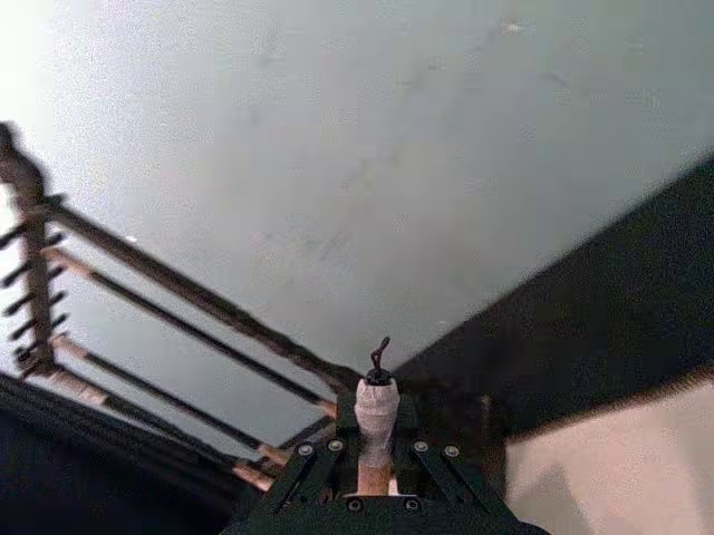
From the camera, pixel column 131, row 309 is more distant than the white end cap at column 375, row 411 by 51 cm.
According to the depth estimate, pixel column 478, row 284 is 43 cm from the camera.
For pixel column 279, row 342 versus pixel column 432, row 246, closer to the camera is pixel column 279, row 342.
